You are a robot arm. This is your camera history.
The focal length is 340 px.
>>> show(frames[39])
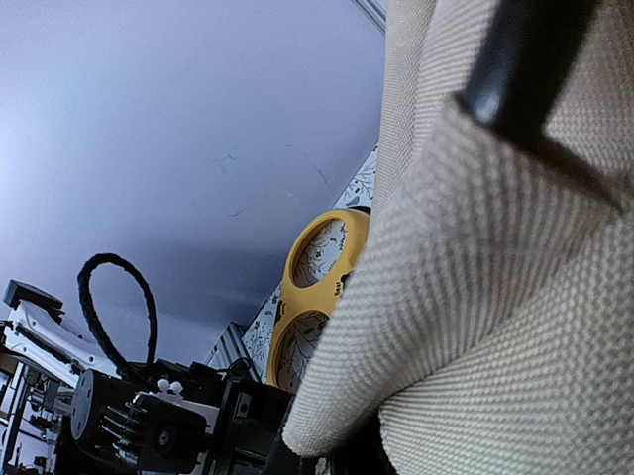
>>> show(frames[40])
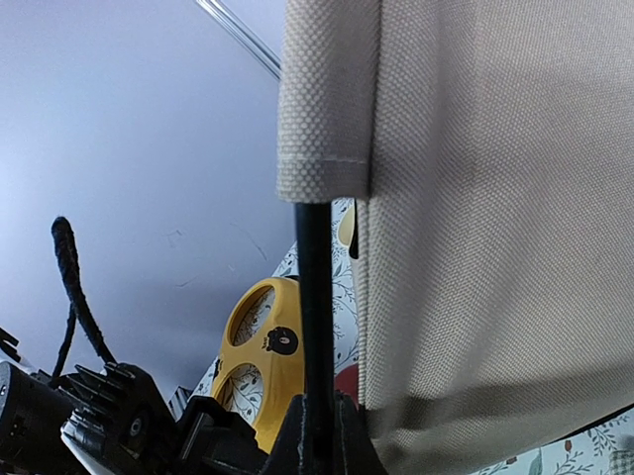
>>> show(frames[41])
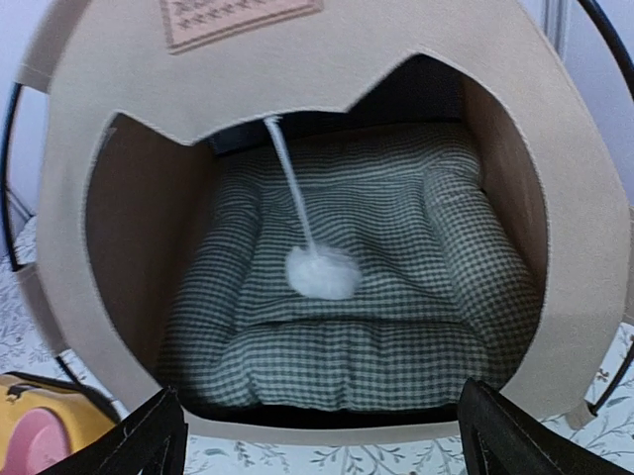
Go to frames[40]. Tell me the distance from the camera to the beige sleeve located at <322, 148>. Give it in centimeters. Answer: 5.5
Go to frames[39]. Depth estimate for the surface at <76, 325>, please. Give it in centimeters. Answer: 38.1
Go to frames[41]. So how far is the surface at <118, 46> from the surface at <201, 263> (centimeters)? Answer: 23.5
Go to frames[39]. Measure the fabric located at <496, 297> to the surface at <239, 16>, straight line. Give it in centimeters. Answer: 65.3
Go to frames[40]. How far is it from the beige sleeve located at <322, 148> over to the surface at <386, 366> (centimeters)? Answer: 5.9
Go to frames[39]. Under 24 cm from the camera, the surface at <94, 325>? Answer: Yes.
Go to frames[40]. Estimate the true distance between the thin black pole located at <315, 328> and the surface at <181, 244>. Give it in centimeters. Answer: 67.1
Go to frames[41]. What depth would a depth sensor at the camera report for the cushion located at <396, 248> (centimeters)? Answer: 31.9
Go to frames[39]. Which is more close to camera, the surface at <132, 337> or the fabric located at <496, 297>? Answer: fabric located at <496, 297>
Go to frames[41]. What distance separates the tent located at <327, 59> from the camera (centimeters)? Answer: 11.2
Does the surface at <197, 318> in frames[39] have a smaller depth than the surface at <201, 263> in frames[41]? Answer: No.
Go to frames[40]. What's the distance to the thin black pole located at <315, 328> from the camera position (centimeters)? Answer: 6.5
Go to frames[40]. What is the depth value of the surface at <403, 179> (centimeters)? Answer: 6.9
